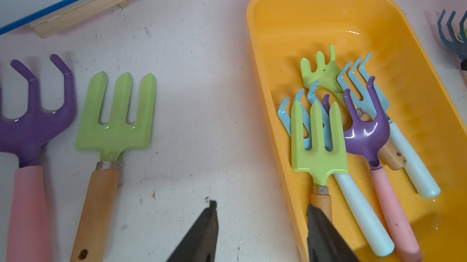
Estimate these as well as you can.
### Is the green fork at <116, 136> or the pink handle at <401, 232> nearer my end effector?
the green fork

### Work out how far left or right the purple fork at <25, 239> is from the claw.
left: 19.3 cm

### My camera shows the purple fork at <25, 239>; should I move up or down in this frame to point straight at it?
down

### How far away from the viewer does the purple fork at <25, 239> sit?
roughly 16.3 cm

